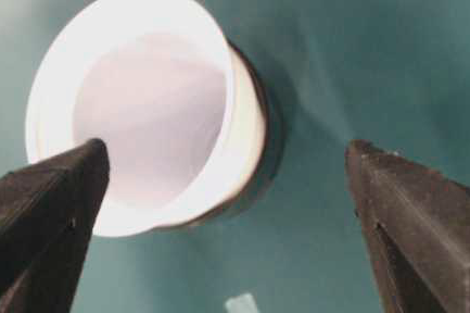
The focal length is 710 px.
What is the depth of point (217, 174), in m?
0.218
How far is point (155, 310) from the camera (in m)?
0.311
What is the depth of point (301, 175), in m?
0.302
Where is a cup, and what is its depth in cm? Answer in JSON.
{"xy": [148, 108], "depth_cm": 26.8}
